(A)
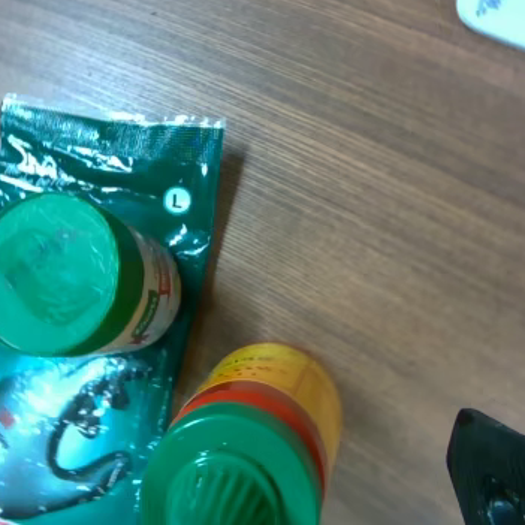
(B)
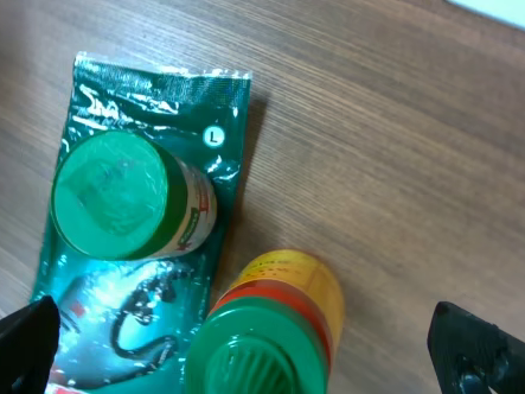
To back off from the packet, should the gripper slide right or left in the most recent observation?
right

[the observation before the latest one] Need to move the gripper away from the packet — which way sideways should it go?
right

